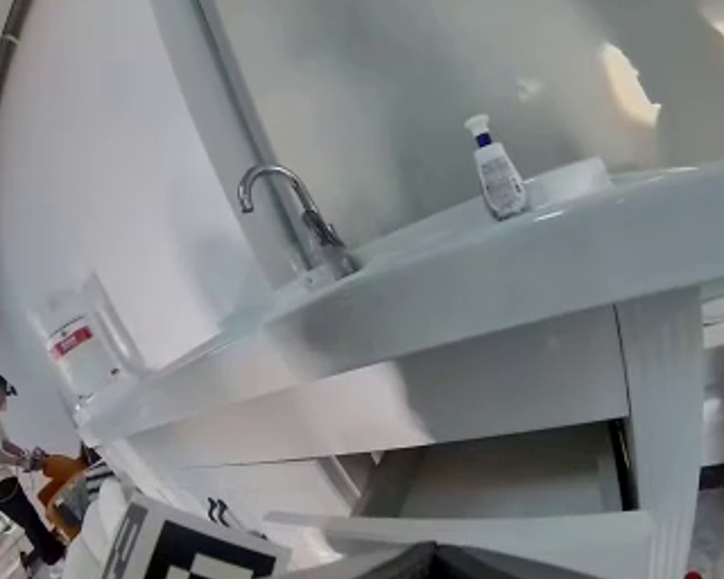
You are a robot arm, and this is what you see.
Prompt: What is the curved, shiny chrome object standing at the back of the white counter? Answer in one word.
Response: Faucet

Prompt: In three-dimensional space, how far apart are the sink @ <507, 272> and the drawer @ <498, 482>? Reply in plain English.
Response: I'd say 25.9 centimeters.

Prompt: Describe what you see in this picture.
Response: A tilted view shows a white sink counter with a chrome faucet and a white pump bottle on it, an open drawer below, and part of a black-and-white printed marker near the bottom.

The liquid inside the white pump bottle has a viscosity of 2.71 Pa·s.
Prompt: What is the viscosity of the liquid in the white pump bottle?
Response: 2.71 Pa·s

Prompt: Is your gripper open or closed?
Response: I can't tell for sure, because only a dark part at the bottom edge of the view is visible.

